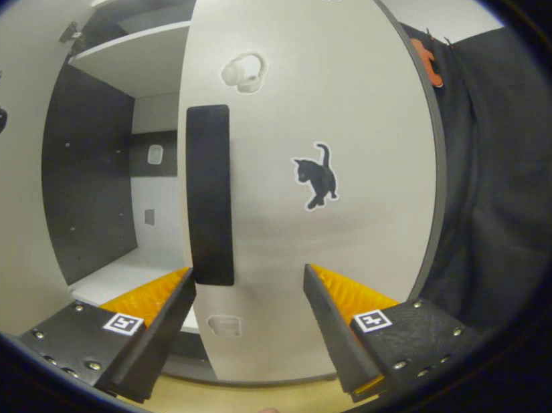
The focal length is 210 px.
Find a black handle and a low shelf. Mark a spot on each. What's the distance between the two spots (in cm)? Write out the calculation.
Black handle: pixel (211, 196), depth ≈ 13.2 cm
Low shelf: pixel (123, 276), depth ≈ 31.6 cm
Gap in the image plane ≈ 28.5 cm
Depth gap = 31.6 - 13.2 = 18.4 cm
Straight-line distance = sqrt(gap in the image plane^2 + depth gap^2) = sqrt(28.5^2 + 18.4^2) = 33.9 cm
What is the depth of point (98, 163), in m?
0.363
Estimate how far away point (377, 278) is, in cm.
16.4
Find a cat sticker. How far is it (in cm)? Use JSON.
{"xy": [318, 184], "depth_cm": 16.4}
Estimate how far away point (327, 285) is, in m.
0.111
